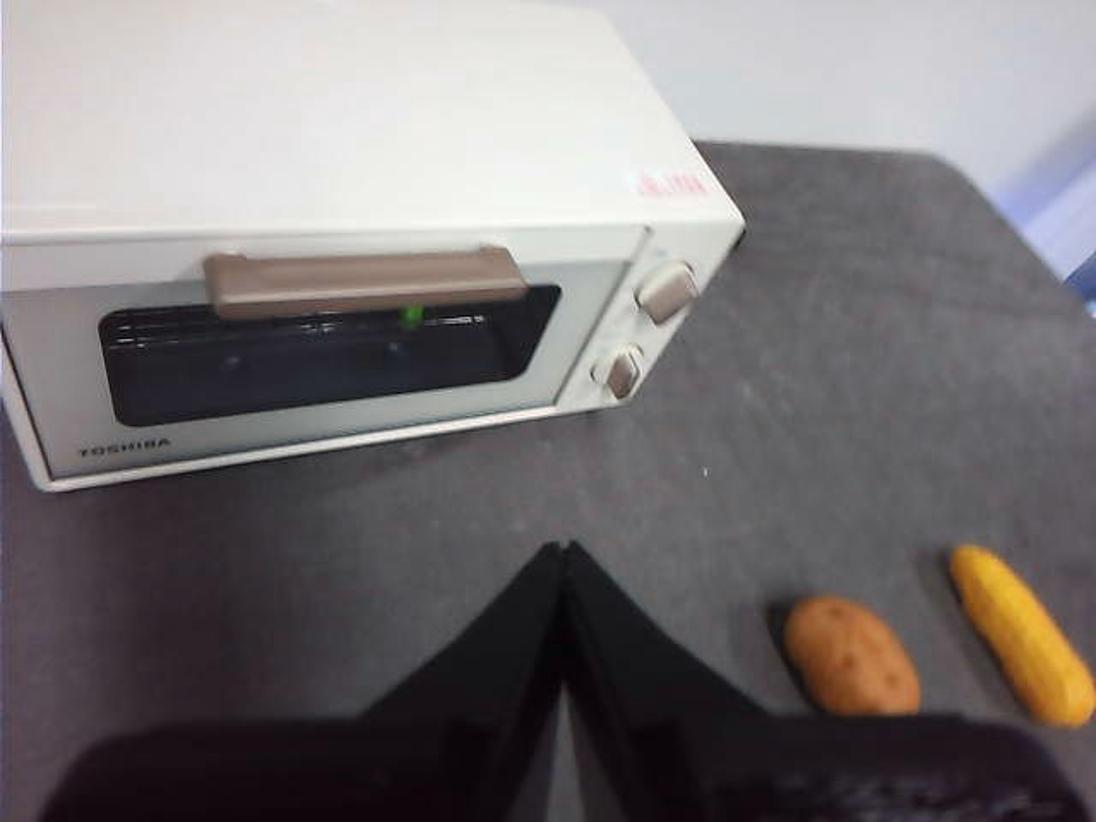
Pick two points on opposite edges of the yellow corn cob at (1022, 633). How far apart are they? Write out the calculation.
Actual span ≈ 4.5 cm
Edges: (996, 653), (1048, 615)
Span in the image = √((1048 − 996)² + (653 − 615)²) = 64 px
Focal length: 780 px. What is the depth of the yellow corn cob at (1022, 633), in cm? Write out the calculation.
Distance from the camera = focal length × actual span ÷ span in the image = 780 × 4.5 ÷ 64 = 54.8 cm
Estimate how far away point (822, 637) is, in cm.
47.9
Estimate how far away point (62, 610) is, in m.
0.40
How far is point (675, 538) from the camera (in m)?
0.54
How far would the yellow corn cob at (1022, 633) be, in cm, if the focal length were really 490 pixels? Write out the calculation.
Distance from the camera = focal length × actual span ÷ span in the image = 490 × 4.5 ÷ 64 = 34.5 cm
